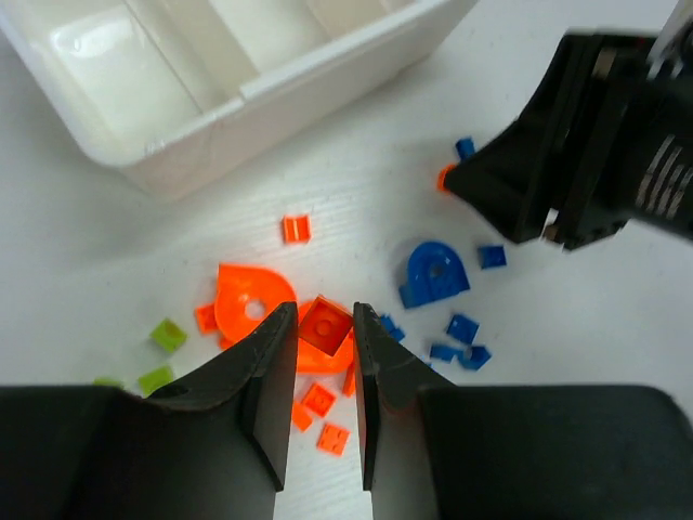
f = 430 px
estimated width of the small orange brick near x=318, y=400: 2 cm.
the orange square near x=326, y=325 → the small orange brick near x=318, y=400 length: 13 cm.
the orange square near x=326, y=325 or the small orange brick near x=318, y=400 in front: The orange square.
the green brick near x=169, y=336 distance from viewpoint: 23 cm.
